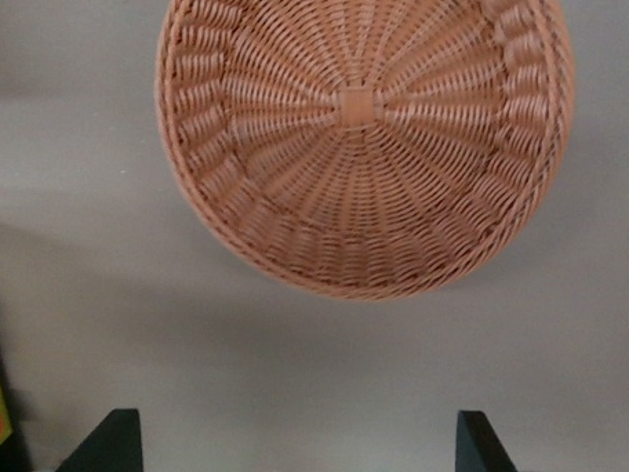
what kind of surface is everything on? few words a plain, smooth grey surface
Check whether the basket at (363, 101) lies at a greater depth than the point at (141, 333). No
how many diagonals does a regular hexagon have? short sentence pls A regular hexagon has nine diagonals.
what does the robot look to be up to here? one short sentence The gripper seems to be open above a round wicker basket, maybe to pick it up or put something in it.
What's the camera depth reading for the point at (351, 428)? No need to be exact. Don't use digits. Fifty-five centimetres
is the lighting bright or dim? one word Dim
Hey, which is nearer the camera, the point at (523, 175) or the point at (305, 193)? The point at (523, 175)
